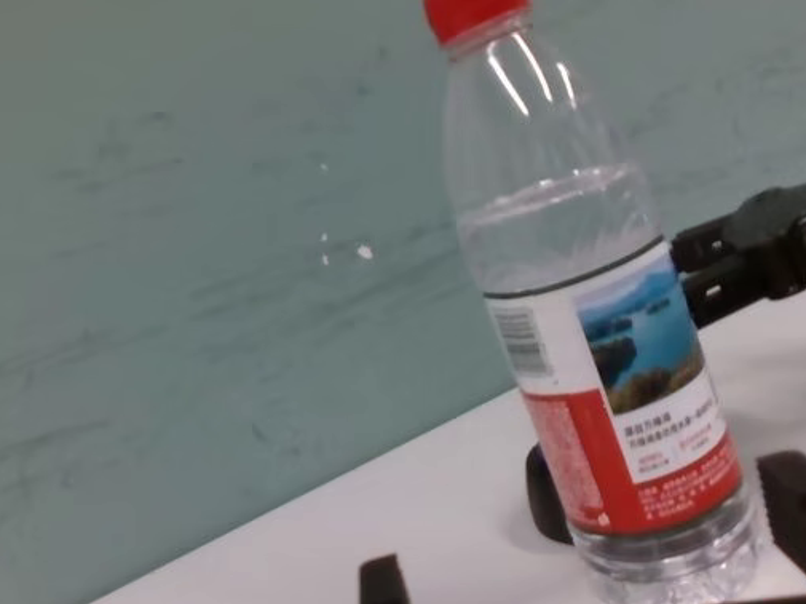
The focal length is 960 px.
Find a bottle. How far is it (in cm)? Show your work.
Pixel: (565, 250)
Endpoints: (493, 317), (669, 256)
Span in the image = sqrt((669 - 493)^2 + (317 - 256)^2) = 186 px
Actual span: about 5.9 cm
Depth = focal length * actual span / span in the image = 960 * 5.9 / 186 = 30.5 cm
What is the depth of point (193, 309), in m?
0.566
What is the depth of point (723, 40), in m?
0.684
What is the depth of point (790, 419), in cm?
45.1
